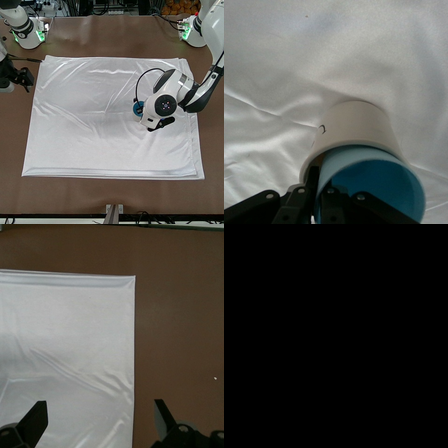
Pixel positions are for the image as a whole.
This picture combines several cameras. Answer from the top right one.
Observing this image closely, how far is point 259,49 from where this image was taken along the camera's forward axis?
0.621 ft

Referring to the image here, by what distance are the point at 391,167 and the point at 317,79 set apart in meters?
0.12

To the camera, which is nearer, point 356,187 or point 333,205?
point 333,205

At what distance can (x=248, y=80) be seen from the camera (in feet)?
0.68

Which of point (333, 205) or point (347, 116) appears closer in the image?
point (333, 205)

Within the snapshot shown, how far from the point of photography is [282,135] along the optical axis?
242 mm

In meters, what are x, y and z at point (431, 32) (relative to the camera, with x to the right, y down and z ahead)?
(0.087, -0.072, 0.165)

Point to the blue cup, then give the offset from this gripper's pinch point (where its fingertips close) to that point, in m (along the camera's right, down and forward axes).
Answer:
[377,182], offset (0.055, 0.005, 0.014)

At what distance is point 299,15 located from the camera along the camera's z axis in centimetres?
17.0

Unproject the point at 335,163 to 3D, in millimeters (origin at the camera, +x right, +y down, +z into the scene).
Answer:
(-1, 36, 126)

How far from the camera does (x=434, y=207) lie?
27.3 centimetres

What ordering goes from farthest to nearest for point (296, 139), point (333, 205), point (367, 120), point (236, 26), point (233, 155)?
point (233, 155) > point (296, 139) > point (236, 26) > point (367, 120) > point (333, 205)

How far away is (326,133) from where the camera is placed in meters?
0.15

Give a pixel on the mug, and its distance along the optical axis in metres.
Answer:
[355, 123], 0.151 metres

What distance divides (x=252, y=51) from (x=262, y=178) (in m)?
0.20

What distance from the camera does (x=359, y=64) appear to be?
0.19m

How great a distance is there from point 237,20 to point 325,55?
0.310 feet

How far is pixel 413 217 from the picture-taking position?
0.448 feet

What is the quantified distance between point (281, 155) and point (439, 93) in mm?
217
